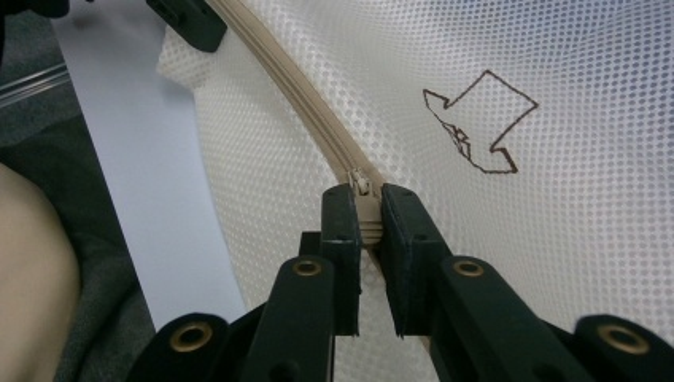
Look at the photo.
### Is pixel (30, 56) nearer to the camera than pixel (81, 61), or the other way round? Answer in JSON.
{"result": "pixel (81, 61)"}

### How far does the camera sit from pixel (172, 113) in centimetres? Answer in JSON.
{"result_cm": 21.7}

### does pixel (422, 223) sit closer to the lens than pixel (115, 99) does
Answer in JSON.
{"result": true}

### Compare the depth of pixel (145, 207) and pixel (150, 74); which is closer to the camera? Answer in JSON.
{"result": "pixel (145, 207)"}

